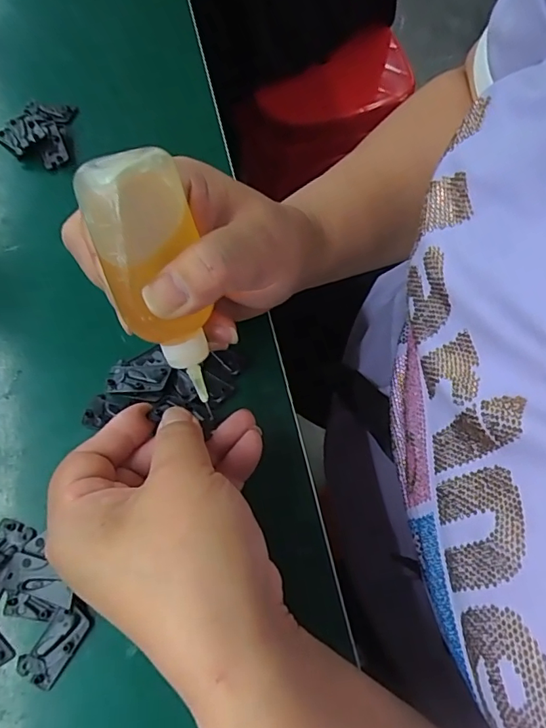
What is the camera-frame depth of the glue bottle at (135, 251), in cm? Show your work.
Opposite edges: (121, 152), (206, 405)
True size across the view: about 11.1 cm
Apparent size = sqrt((206 - 121)^2 + (405 - 152)^2) = 267 px
Focal length: about 510 px
Distance from the camera = focal length * true size / apparent size = 510 * 11.1 / 267 = 21.2 cm
